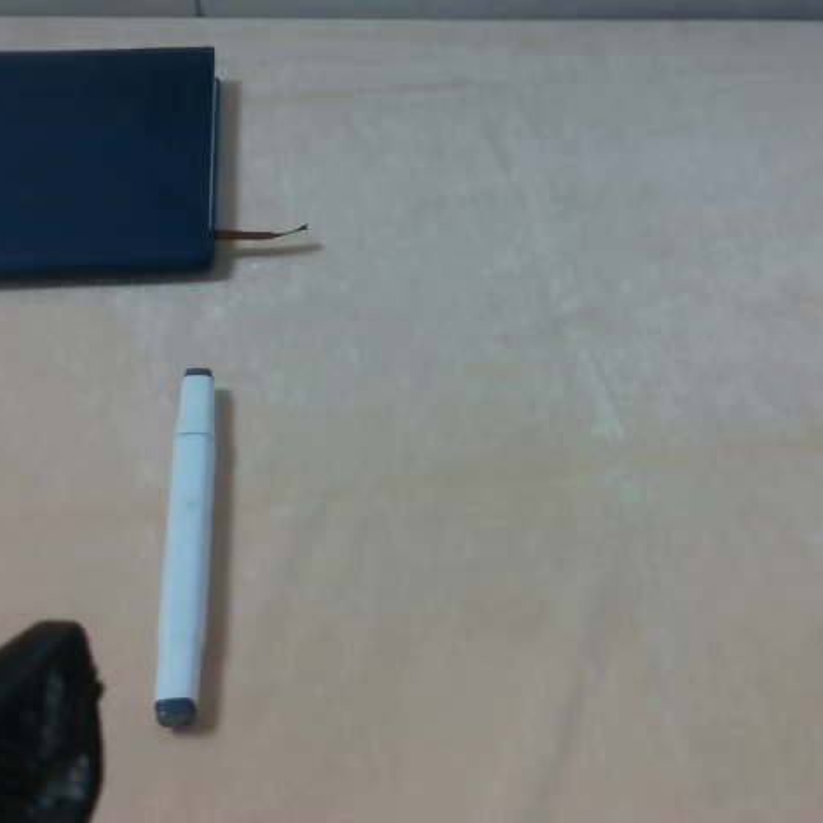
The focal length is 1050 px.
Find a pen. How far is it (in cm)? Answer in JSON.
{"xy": [183, 597], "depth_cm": 37.3}
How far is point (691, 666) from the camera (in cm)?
37.5
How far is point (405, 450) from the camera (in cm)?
43.4
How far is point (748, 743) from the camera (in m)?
0.36
